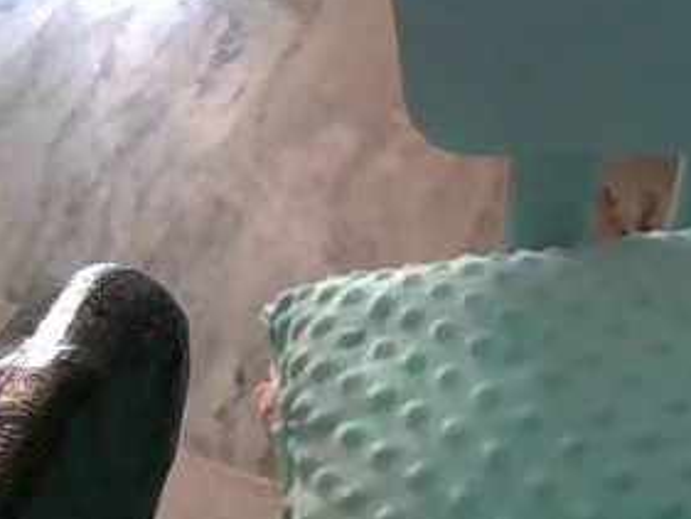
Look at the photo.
Q1. What's the camera depth reading for the point at (94, 237) (inches)? Roughly is fine. Spell it out.
A1. forty-three inches

Q2. For the log: distance between the point at (94, 237) and the point at (18, 161) (inches)? Roughly is fine. Spell it out.
A2. six inches

Q3. Compared with the point at (242, 210), is the point at (512, 475) closer to the camera? Yes or no?
A3. yes

Q4. Along the viewing direction, how far away is the point at (18, 161) (inches)? Roughly is fine. Spell it out.
A4. forty-six inches

